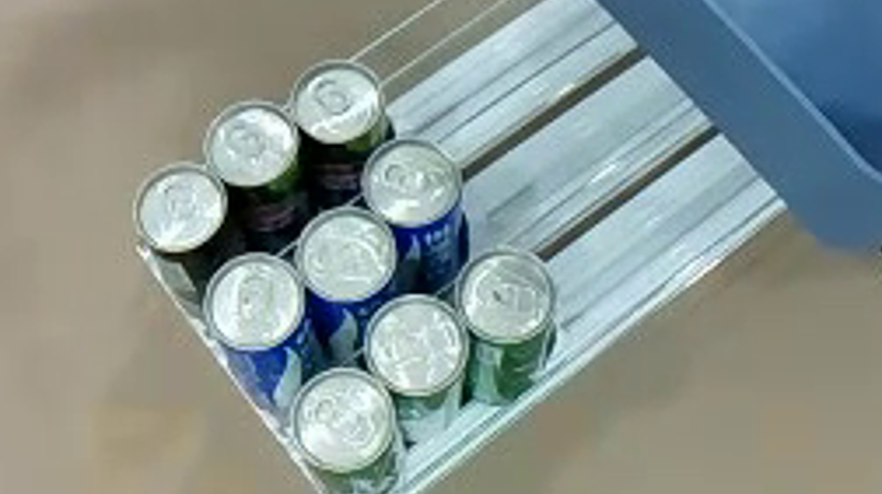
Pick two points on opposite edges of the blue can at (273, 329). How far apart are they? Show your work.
Physical size ~ 4.7 cm
Edges: (225, 354), (306, 313)
Size in the image = sqrt((306 - 225)**2 + (354 - 313)**2) = 91 px
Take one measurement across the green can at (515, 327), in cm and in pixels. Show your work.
Physical size ~ 4.4 cm
Edges: (467, 327), (554, 327)
Size in the image = 554 - 467 = 87 px
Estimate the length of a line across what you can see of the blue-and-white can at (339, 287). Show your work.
Physical size ~ 4.4 cm
Edges: (306, 287), (393, 287)
Size in the image = 393 - 306 = 87 px
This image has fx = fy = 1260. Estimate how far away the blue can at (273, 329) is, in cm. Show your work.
Distance = focal length * physical size / size in the image = 1260 * 4.7 / 91 = 65.1 cm
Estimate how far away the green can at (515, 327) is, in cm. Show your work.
Distance = focal length * physical size / size in the image = 1260 * 4.4 / 87 = 63.7 cm
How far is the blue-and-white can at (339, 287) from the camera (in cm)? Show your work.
Distance = focal length * physical size / size in the image = 1260 * 4.4 / 87 = 63.7 cm
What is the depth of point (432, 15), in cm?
83.8
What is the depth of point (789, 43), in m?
0.605
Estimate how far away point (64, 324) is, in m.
0.753
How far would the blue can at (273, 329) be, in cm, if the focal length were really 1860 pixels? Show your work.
Distance = focal length * physical size / size in the image = 1860 * 4.7 / 91 = 96.1 cm
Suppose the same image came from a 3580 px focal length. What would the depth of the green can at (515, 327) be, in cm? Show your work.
Distance = focal length * physical size / size in the image = 3580 * 4.4 / 87 = 181.1 cm
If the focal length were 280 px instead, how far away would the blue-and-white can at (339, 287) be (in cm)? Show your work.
Distance = focal length * physical size / size in the image = 280 * 4.4 / 87 = 14.2 cm
